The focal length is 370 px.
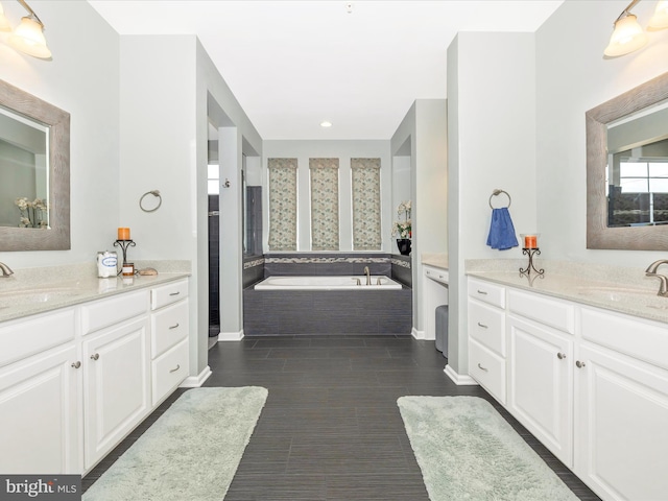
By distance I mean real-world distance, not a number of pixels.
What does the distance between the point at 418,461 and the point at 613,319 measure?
107cm

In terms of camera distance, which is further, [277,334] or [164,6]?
[277,334]

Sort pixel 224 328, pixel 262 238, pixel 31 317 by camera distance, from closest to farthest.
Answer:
pixel 31 317 < pixel 224 328 < pixel 262 238

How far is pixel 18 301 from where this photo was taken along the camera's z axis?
62.4 inches

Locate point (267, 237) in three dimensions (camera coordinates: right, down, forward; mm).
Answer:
(-998, -196, 5500)

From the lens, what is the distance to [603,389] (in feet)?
4.64

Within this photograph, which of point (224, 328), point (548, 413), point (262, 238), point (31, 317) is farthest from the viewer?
point (262, 238)

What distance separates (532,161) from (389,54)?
143cm

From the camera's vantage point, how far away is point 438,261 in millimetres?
4039

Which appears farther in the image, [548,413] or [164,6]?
[164,6]

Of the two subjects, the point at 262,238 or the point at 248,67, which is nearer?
the point at 248,67

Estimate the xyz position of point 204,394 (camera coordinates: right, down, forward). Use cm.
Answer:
(-91, 101, 256)

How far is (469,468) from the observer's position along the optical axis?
1.70 m

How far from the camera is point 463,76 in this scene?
2.76 m

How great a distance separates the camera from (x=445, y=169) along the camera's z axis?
162 inches

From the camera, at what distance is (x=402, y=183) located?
5.25m

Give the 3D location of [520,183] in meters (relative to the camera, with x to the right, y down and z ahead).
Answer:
(1.42, -0.51, 2.79)

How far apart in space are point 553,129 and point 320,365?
2.54 meters

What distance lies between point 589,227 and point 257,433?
230 centimetres

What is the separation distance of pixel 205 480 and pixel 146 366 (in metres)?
0.78

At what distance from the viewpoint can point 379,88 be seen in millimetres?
3664

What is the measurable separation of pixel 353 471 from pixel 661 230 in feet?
6.18

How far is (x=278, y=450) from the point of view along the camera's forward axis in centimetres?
189
